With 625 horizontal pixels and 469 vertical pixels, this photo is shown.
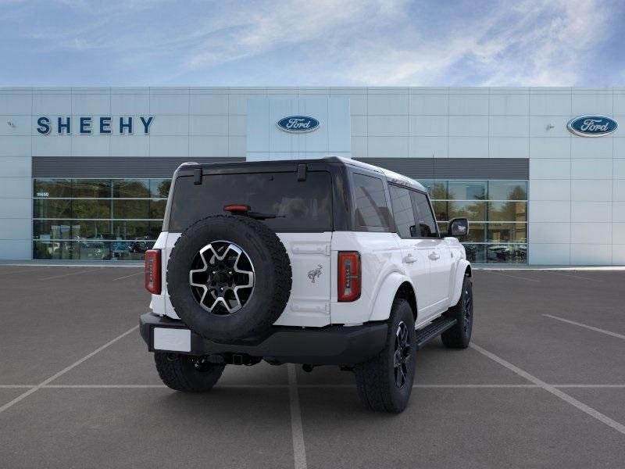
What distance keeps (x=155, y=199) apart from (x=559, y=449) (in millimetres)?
27039

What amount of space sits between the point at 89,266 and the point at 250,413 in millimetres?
22474

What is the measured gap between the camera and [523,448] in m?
3.69

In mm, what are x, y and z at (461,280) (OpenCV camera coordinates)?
(1830, 562, 6871)

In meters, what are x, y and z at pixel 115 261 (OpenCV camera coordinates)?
(-10.12, 1.38, 28.66)

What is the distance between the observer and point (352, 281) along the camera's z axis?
12.7ft

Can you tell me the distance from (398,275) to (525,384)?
1.94 m

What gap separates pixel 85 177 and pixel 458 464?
2870 centimetres

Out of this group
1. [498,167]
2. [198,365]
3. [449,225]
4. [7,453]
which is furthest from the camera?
[498,167]

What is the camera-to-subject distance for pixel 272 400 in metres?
4.79

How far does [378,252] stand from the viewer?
415cm

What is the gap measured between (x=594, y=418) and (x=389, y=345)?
171 centimetres

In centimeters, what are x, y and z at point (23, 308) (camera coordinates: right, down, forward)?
(-549, 140, 1059)

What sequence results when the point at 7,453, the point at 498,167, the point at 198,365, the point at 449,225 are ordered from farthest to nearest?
1. the point at 498,167
2. the point at 449,225
3. the point at 198,365
4. the point at 7,453

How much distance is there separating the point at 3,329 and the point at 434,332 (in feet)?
21.1

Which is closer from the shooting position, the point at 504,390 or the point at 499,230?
the point at 504,390

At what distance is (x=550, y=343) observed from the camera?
7.33m

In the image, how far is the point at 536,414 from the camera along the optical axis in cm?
439

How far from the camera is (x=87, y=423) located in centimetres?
418

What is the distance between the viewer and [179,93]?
28344 millimetres

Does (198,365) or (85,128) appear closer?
(198,365)

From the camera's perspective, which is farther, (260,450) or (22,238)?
(22,238)

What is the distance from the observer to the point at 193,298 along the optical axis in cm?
388
